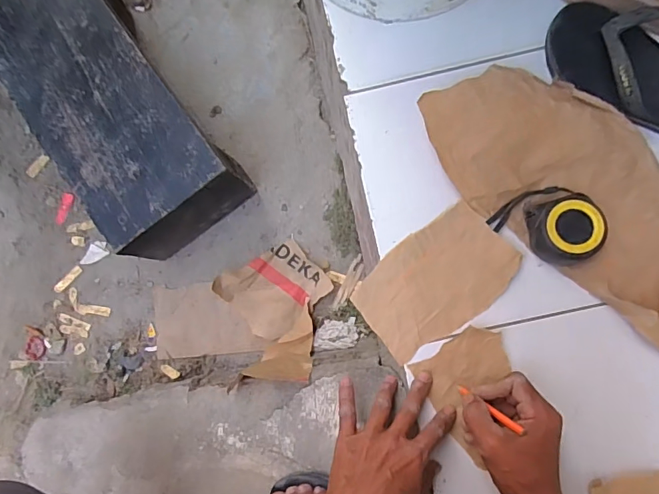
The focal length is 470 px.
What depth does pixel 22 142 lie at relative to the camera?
81.7cm

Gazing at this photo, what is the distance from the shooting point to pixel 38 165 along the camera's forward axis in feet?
2.667

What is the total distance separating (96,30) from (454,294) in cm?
58.6

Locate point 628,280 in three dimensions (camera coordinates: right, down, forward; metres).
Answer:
(0.325, 0.039, 0.510)

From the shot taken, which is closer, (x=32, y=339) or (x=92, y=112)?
(x=92, y=112)

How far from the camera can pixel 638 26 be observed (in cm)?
54.2

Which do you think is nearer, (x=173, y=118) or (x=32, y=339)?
(x=173, y=118)

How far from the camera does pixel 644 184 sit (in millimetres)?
522

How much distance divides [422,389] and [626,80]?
382 millimetres

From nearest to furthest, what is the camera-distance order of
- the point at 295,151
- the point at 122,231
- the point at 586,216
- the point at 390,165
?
1. the point at 586,216
2. the point at 390,165
3. the point at 122,231
4. the point at 295,151

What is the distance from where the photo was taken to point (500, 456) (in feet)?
1.381

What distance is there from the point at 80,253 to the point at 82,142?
0.241 metres

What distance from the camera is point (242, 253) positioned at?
754 mm

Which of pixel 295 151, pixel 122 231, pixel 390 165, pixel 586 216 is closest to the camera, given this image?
pixel 586 216

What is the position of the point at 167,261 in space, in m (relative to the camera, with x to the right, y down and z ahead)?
(-0.268, 0.029, 0.767)

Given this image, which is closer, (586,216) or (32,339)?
(586,216)

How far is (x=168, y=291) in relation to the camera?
764mm

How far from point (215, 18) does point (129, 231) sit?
15.80 inches

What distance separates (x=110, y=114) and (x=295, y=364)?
0.418 m

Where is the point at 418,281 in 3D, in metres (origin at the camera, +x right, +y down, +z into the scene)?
(0.101, 0.043, 0.532)

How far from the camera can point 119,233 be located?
2.073 ft

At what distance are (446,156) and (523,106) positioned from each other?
0.097m

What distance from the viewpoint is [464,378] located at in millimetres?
507
